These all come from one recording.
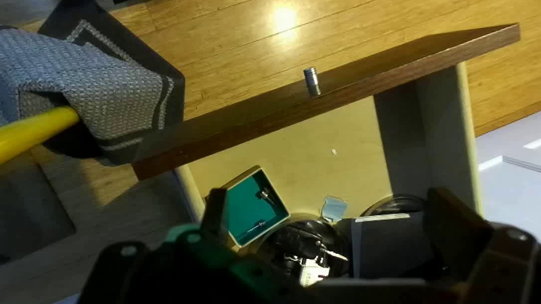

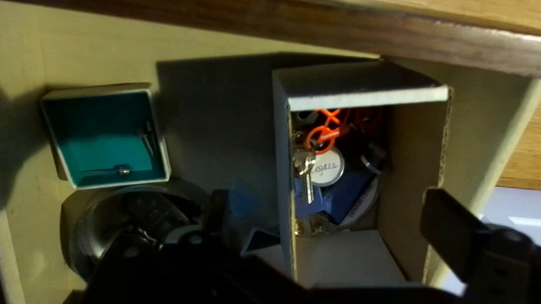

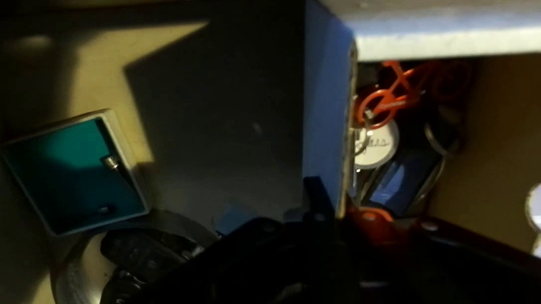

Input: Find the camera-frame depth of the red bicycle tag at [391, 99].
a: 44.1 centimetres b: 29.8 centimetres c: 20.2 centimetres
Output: c
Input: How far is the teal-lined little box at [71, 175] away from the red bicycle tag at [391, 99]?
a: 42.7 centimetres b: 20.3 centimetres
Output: b
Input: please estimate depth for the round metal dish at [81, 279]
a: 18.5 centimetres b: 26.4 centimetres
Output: b
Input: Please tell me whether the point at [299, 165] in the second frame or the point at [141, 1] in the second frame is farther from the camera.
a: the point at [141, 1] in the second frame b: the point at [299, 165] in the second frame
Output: b
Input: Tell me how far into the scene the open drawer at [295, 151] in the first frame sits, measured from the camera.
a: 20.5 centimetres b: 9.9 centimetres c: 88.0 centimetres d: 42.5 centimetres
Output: d
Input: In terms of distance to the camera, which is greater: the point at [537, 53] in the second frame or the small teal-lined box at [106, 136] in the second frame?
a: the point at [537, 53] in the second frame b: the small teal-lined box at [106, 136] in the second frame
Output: b
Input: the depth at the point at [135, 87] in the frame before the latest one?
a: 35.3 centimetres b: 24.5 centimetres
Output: b
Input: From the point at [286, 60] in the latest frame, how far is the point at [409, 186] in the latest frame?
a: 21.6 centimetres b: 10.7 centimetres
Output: b
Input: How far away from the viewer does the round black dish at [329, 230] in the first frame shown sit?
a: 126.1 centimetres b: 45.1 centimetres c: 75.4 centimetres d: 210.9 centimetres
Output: b
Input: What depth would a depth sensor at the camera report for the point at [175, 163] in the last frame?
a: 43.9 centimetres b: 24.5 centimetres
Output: b
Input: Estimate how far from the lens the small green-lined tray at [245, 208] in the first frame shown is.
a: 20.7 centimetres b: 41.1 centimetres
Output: b
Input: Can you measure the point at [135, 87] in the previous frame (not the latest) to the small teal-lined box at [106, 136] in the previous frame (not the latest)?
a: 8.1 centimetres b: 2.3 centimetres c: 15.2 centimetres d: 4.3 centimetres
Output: d
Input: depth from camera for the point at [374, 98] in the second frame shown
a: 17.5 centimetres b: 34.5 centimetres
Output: a
